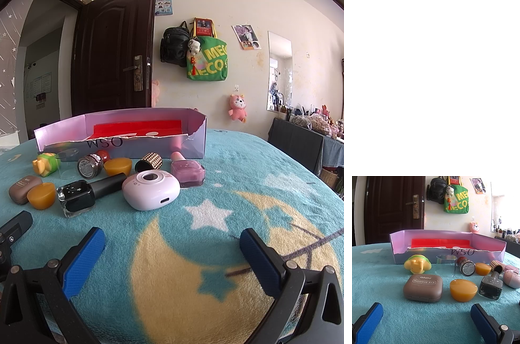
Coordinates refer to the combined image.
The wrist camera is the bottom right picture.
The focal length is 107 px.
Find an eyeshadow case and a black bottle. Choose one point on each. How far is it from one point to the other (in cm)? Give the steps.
Eyeshadow case: pixel (423, 288), depth: about 12.1 cm
Black bottle: pixel (491, 287), depth: about 12.1 cm
Offset in the image plane: about 9.0 cm
Depth offset = 12.1 - 12.1 = 0.0 cm
Straight-line distance = sqrt(offset in the image plane^2 + depth offset^2) = sqrt(9.0^2 + 0.0^2) = 9.0 cm
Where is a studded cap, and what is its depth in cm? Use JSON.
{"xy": [496, 265], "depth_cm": 18.7}
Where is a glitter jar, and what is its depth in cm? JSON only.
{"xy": [467, 266], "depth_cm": 18.2}
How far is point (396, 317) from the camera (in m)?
0.101
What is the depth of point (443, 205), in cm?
112.1
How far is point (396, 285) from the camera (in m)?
0.155
